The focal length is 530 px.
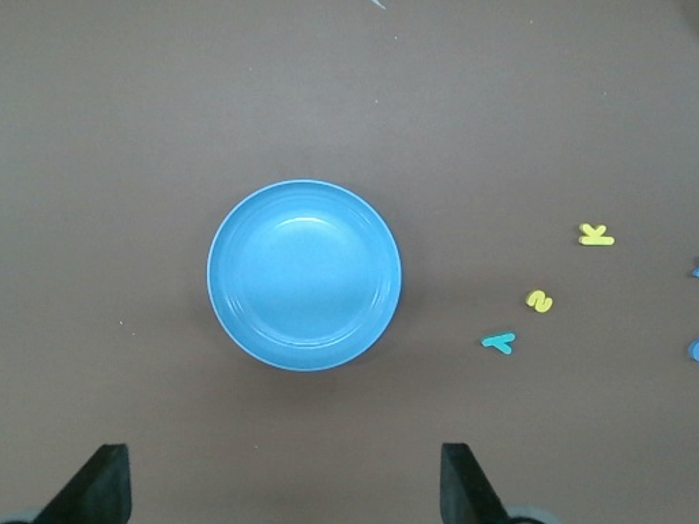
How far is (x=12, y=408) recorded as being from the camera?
22.53 inches

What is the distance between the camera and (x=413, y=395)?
0.583 meters

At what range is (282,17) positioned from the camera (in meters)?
0.525

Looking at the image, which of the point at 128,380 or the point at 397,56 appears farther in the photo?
the point at 128,380

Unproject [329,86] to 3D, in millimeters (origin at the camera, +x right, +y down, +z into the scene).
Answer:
(-21, -179, 535)

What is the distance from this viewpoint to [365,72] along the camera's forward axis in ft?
1.755

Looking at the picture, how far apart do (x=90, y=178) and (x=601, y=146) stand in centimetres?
53.2

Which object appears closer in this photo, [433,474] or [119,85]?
[119,85]

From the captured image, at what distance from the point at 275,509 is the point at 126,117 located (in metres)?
0.461

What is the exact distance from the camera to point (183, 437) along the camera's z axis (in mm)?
582

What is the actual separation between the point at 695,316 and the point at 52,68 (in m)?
0.725

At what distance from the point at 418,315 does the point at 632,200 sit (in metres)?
0.251

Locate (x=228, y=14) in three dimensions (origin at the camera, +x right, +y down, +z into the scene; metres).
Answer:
(-0.123, -0.251, 0.522)

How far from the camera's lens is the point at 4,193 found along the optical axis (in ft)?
1.770

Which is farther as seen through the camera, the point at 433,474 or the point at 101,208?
the point at 433,474

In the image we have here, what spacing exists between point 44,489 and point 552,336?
1.956 feet

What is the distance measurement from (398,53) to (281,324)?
0.998 ft

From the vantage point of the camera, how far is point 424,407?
0.585 m

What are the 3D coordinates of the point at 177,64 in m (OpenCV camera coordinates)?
(-0.176, -0.202, 0.527)

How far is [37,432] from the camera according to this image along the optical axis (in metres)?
0.577

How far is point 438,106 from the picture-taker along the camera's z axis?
0.542 m
